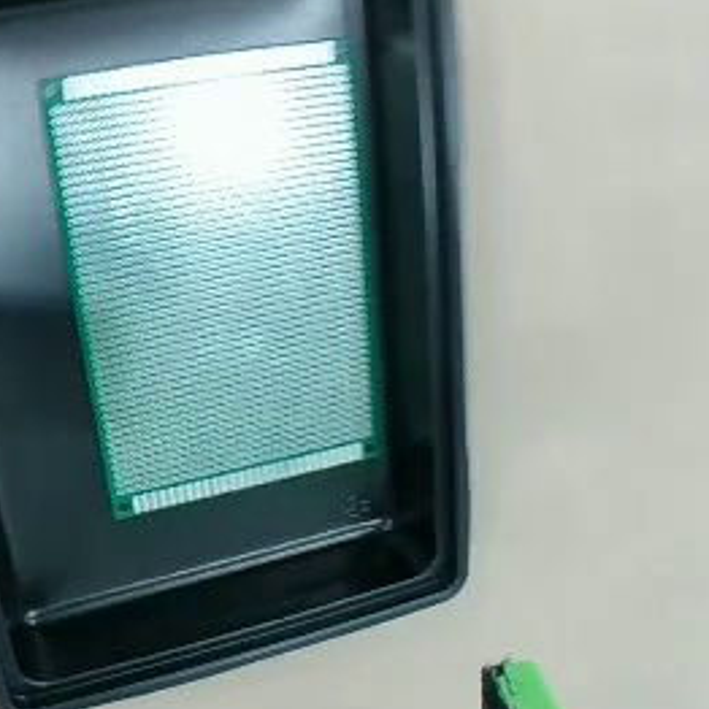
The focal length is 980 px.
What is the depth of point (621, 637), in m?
0.35
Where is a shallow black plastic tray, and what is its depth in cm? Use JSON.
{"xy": [93, 604], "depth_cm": 27.2}
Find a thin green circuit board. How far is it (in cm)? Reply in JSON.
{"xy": [207, 171], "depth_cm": 23.9}
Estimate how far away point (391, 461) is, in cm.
28.5
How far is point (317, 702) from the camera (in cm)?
31.2
